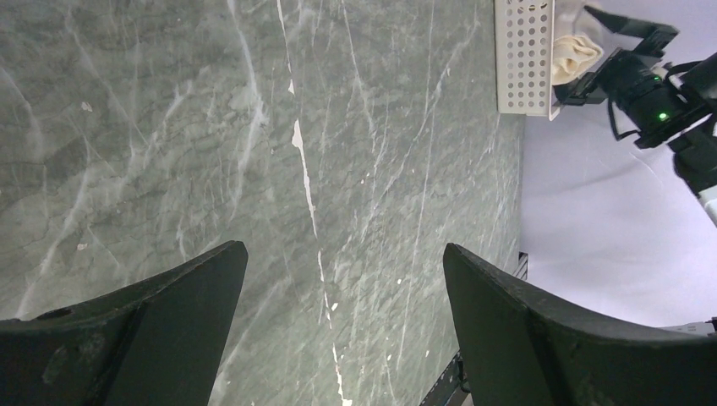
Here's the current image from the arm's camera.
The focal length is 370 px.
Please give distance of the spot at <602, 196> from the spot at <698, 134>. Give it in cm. I get 30.9 cm.
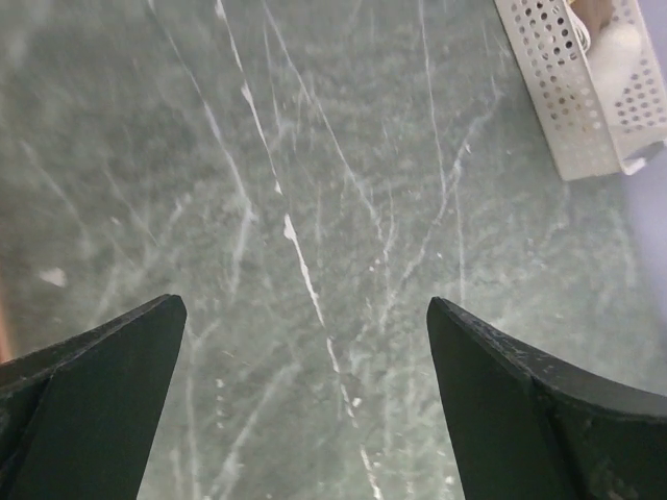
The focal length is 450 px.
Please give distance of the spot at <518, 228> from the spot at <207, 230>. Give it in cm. I get 39.2 cm.
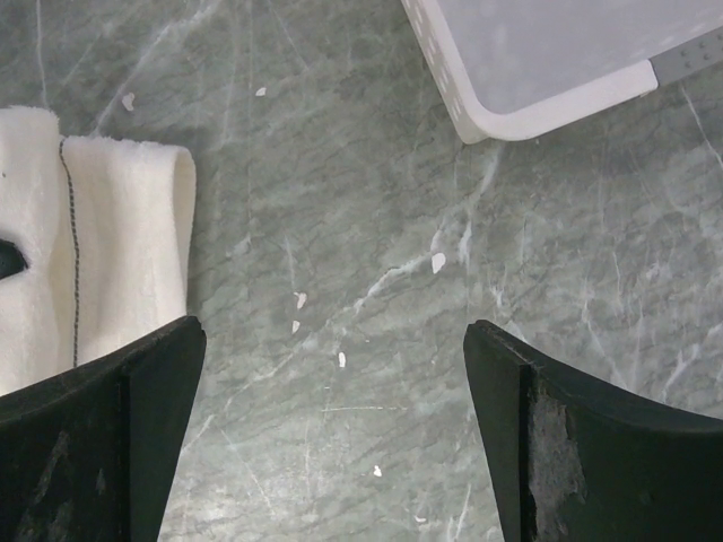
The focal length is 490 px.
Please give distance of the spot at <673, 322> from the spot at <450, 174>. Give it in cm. I get 14.1 cm.
